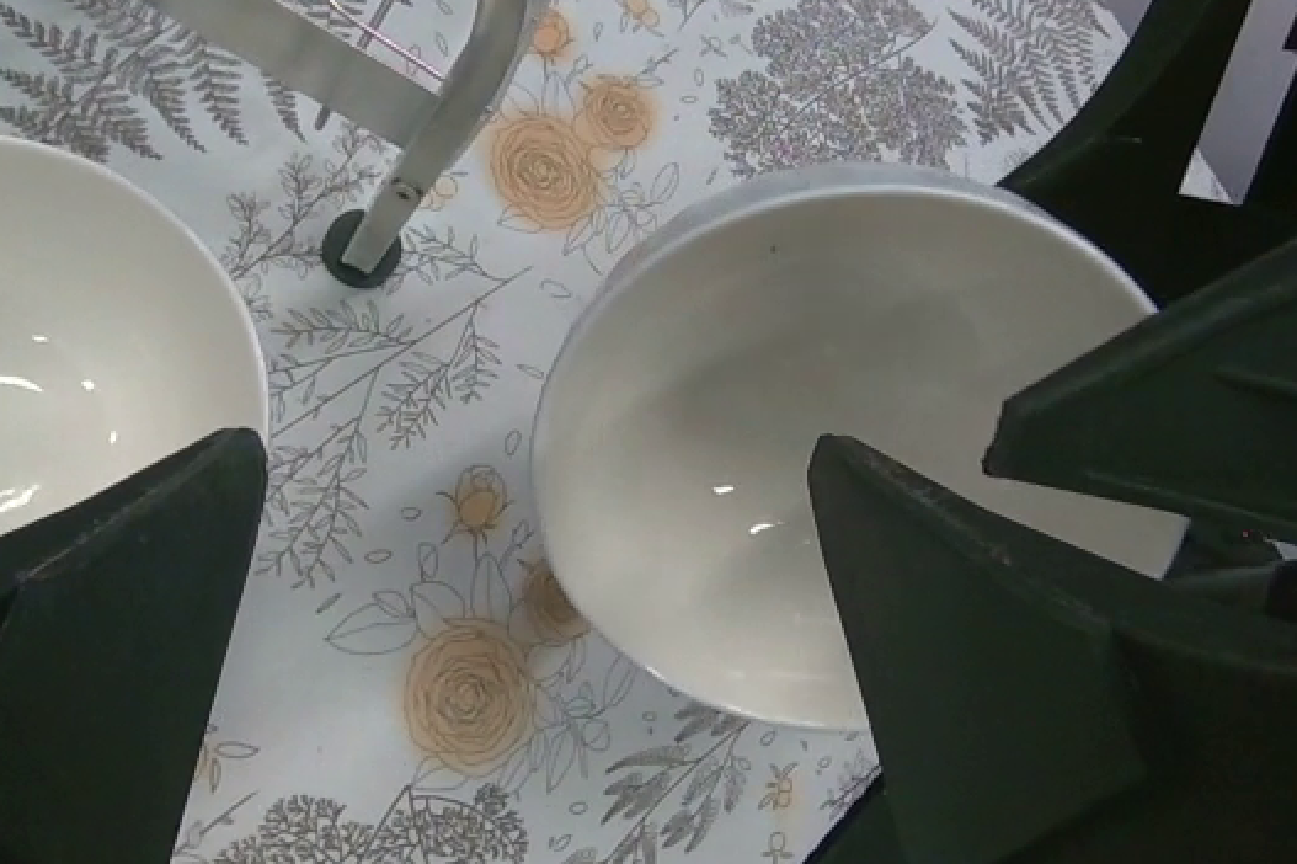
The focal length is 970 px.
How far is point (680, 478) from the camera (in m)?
0.201
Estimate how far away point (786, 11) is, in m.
0.407
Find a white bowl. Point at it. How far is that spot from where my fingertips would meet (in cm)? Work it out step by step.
Where the fingertips would meet: pixel (535, 458), depth ≈ 14.9 cm
White bowl: pixel (872, 301), depth ≈ 17.9 cm
Forward = object depth - fingertip depth = 17.9 - 14.9 = 3.0 cm
Right of the fingertips ≈ 6.2 cm
Down from the fingertips ≈ -2.5 cm
Straight-line distance = √(forward² + right² + down²) = √(3.0² + 6.2² + (-2.5)²) = 7.3 cm
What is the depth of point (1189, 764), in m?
0.063
